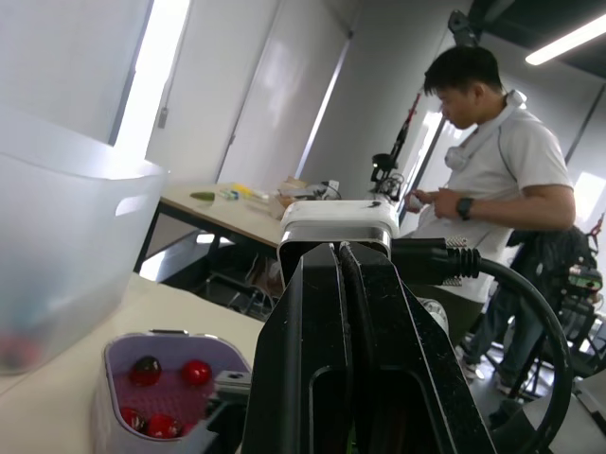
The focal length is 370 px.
A straight line from the person near (493,161) to the purple colander near (170,379) would be thirty-seven inches long.
Weighing the person near (493,161) against the purple colander near (170,379) for camera distance, the nearer is the purple colander.
The distance between the lens and the spot at (31,382) is fifteen inches.
With the spot at (164,173) set to zero depth, the spot at (49,23) sits at fourteen inches.
From where the picture was taken, the spot at (133,71) is about forty-seven inches away.
The camera is separated from the spot at (105,403) by twelve inches.
The Euclidean distance from the spot at (105,403) to the spot at (551,155) measures forty-one inches.
